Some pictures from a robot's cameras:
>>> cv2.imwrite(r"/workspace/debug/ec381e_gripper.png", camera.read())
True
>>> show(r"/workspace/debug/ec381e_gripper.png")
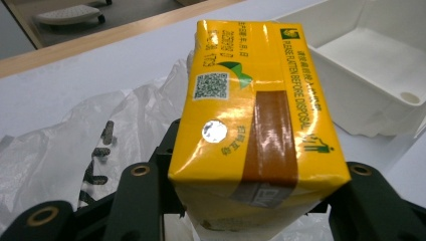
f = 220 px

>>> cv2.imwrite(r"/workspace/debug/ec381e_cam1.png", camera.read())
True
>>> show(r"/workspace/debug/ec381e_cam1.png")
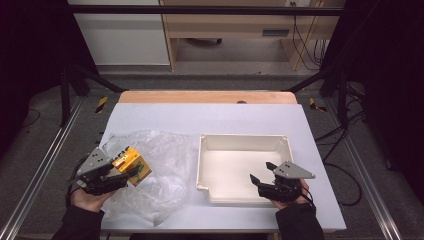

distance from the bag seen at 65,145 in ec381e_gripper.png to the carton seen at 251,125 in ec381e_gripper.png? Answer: Looks like 9.9 inches.
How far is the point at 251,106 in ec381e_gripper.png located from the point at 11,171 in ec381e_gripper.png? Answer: Roughly 10.9 inches in a straight line.
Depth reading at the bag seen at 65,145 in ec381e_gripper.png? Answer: Depth: 9.5 inches.
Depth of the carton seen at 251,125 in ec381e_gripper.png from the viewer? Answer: About 2.6 inches.
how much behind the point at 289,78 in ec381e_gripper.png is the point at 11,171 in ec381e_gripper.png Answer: Approximately 5.9 inches.
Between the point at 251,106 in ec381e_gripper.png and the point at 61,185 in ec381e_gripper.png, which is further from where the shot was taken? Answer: My answer is the point at 61,185 in ec381e_gripper.png.
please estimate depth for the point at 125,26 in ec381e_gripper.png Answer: 18.5 inches from the camera.
